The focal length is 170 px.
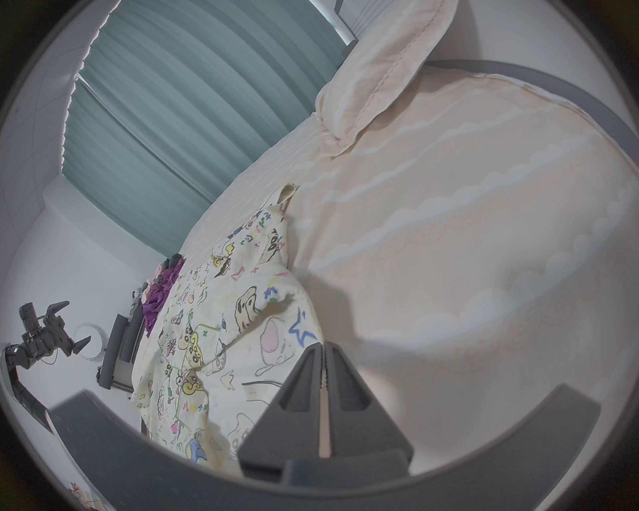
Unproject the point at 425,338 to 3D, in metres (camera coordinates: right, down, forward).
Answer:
(0.055, 0.042, 0.075)

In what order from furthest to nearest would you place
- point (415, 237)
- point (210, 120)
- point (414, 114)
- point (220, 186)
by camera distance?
1. point (220, 186)
2. point (210, 120)
3. point (414, 114)
4. point (415, 237)

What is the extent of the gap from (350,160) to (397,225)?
0.15 m

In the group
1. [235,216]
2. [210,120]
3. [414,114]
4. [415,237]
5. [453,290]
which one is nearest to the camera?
[453,290]

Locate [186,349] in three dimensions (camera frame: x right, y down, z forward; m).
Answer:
(-0.164, 0.115, 0.163)

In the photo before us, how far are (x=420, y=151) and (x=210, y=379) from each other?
325mm

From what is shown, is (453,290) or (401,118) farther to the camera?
(401,118)

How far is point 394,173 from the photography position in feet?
0.51

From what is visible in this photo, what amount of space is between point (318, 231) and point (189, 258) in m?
0.70

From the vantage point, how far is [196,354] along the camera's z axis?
0.15 meters

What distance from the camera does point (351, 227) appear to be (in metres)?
0.15

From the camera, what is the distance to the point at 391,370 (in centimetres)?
7.6

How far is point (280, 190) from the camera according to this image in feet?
0.82

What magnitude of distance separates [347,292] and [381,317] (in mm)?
30

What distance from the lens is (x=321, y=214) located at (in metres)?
0.19

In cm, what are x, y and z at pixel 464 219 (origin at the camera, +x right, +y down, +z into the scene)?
(9.5, -2.4, 9.1)

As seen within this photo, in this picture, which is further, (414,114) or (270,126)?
(270,126)

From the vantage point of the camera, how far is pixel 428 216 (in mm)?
109

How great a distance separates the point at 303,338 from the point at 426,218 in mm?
115

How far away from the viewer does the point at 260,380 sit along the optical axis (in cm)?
10.5

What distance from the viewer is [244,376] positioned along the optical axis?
0.11 m

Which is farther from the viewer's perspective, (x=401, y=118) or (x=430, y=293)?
(x=401, y=118)

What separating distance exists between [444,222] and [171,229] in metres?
2.69
